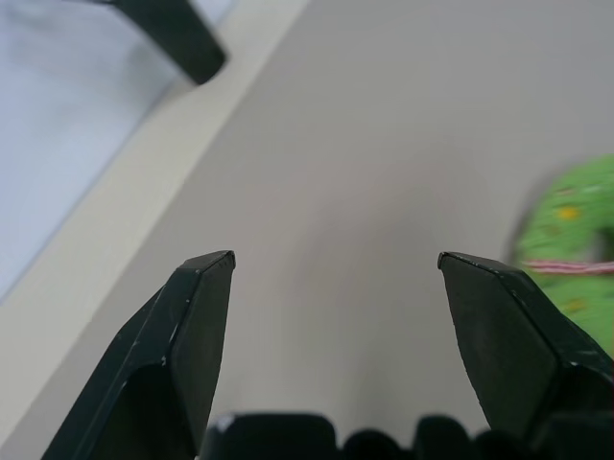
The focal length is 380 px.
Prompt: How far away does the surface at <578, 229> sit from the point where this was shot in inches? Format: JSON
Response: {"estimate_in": 6.7}

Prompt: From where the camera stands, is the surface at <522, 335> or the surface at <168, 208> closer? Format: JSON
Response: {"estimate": "surface at <522, 335>"}

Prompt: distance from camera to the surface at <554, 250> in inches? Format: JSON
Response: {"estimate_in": 6.7}

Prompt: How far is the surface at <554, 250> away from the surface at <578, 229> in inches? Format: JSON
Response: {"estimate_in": 0.6}

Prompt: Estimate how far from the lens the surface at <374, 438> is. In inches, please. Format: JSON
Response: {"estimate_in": 2.3}

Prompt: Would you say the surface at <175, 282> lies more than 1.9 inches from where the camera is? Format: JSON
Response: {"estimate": true}

